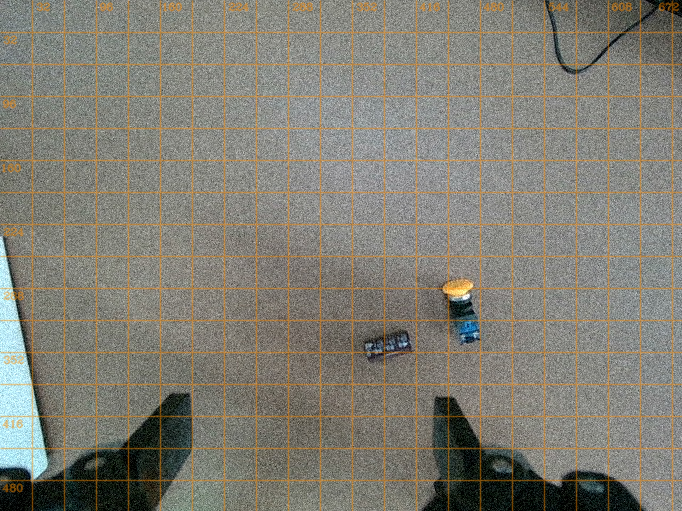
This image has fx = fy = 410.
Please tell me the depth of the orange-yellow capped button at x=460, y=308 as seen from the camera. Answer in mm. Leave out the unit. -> 536
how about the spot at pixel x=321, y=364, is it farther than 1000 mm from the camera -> No.
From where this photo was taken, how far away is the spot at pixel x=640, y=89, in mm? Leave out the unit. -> 514
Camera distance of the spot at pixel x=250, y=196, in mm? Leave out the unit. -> 551
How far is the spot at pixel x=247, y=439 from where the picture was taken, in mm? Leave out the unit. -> 604
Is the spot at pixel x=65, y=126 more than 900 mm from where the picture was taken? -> No.
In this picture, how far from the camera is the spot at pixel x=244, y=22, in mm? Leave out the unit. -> 517
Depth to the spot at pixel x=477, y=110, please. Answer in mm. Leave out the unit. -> 524
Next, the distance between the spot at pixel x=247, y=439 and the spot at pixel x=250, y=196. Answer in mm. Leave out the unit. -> 354
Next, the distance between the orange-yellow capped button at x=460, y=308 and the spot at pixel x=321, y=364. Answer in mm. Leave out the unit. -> 208
